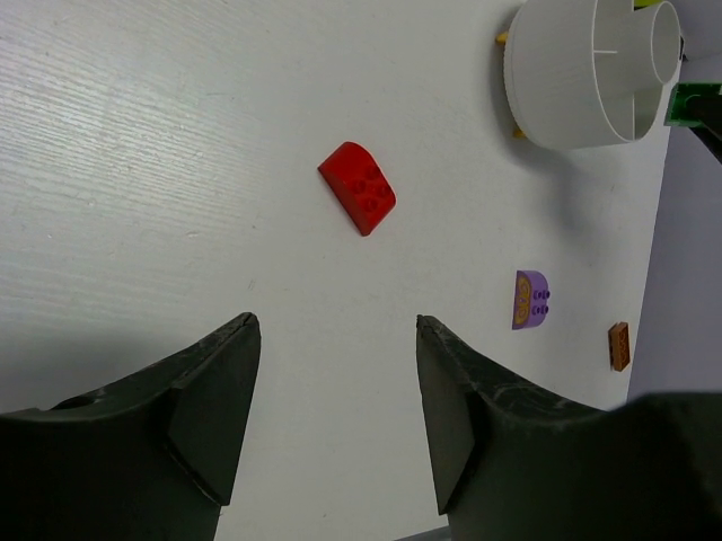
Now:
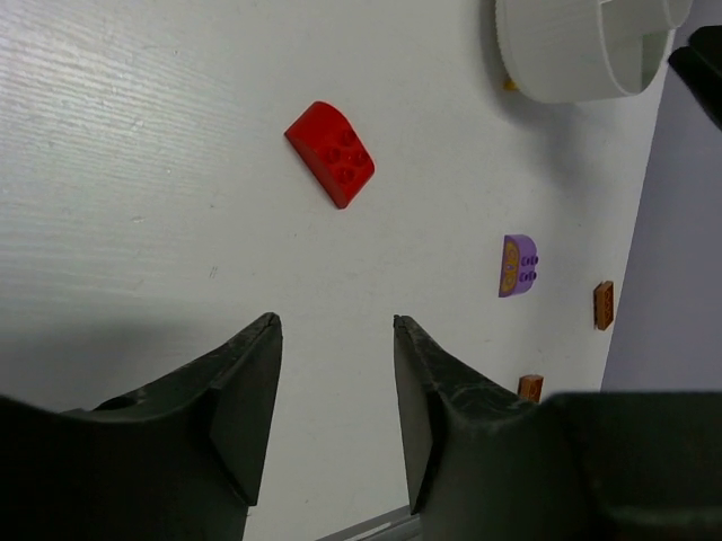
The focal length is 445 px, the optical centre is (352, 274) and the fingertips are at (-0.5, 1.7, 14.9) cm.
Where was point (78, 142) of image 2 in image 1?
[150, 167]
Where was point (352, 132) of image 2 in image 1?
[377, 168]
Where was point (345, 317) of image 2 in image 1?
[367, 336]
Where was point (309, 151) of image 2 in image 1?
[339, 183]
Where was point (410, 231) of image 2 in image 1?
[427, 260]
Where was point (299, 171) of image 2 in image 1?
[329, 201]
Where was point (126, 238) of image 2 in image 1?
[181, 250]
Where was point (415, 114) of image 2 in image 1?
[432, 155]
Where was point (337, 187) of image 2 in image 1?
[362, 216]
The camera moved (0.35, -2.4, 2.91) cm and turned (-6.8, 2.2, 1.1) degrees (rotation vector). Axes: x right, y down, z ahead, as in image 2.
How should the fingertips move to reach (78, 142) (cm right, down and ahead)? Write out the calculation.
Same point in image 1: (150, 167)
Lens distortion: small
Without the rotation = (150, 167) rotated by (6.8, -2.2, -1.1) degrees = (118, 111)
Disparity in x = 118 - 78 = 40 px
Pixels from centre = 118 - 352 = -234 px
Depth = (focal length · move right - pixels from centre · move ahead) / disparity = (445 · 0.35 - (-234) · 2.91) / 40 = (155.75 - (-680.94)) / 40 = 836.69 / 40 = 20.9 cm
Right of the camera ≈ -13.1 cm
Down from the camera ≈ -6.3 cm
Offset = (right, down, depth) - fingertips = (-13.1, -6.3, 20.9) - (-0.5, 1.7, 14.9) = (-12.6, -8.0, 6.0) cm
Would the fingertips close on that exact spot? no
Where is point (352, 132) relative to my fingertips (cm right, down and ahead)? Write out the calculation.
Same point in image 1: (377, 168)
Lens distortion: small
Without the rotation = (377, 168) rotated by (6.8, -2.2, -1.1) degrees = (358, 110)
Disparity in y = 110 - 132 = -22 px
Pixels from centre = 110 - 274 = -164 px
Depth = (focal length · move down - pixels from centre · move ahead) / disparity = (445 · (-2.4) - (-164) · 2.91) / (-22) = (-1068 - (-477.24)) / (-22) = -590.76 / (-22) = 26.9 cm
Right of the camera = (x - centre x) · depth / focal length = (352 - 352) · 26.9 / 445 = 0.0 cm
Down from the camera = (y - centre y) · depth / focal length = (132 - 274) · 26.9 / 445 = -8.6 cm
Offset = (right, down, depth) - fingertips = (0.0, -8.6, 26.9) - (-0.5, 1.7, 14.9) = (0.5, -10.3, 12.0) cm
Would the fingertips close on that exact spot? no
